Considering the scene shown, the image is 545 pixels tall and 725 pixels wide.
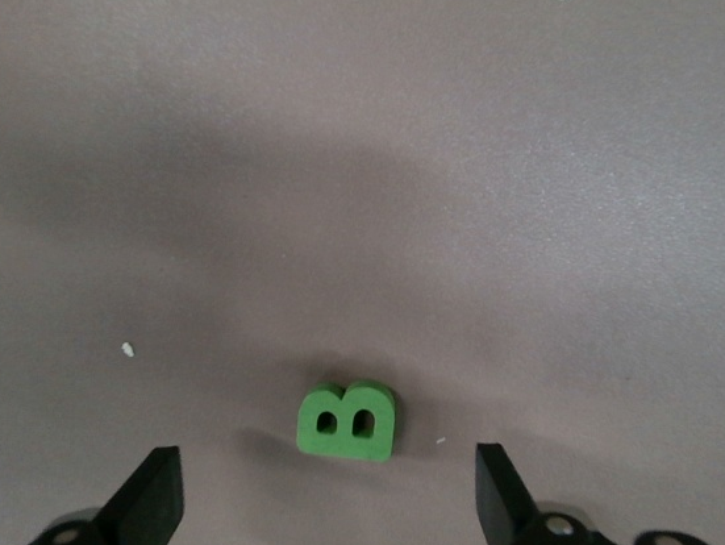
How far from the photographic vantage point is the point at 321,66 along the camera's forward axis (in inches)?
6.04

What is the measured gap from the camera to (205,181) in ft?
0.529

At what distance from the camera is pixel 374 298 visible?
0.164 meters

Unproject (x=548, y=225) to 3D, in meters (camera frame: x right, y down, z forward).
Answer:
(0.057, -0.014, 0.156)

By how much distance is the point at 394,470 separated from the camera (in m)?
0.173

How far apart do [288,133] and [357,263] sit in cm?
4.6

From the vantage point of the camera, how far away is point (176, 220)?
0.164 meters

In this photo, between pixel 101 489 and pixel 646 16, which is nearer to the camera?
pixel 646 16

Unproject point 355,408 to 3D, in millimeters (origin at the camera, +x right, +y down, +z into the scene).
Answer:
(-2, 43, 162)

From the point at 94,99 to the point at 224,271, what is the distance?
0.068m

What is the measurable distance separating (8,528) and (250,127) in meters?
0.171

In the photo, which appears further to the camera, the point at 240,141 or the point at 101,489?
the point at 101,489

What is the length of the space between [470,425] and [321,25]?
135mm

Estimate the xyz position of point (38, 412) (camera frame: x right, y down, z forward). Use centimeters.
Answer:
(-11.4, 4.9, 17.8)

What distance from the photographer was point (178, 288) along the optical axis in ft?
0.549

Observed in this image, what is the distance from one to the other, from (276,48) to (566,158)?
0.308ft

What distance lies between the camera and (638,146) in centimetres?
15.1

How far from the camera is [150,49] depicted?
0.511ft

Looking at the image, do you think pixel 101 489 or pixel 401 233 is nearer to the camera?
pixel 401 233

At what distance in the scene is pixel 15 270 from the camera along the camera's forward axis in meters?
0.170

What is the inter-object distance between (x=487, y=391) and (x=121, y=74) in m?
0.154
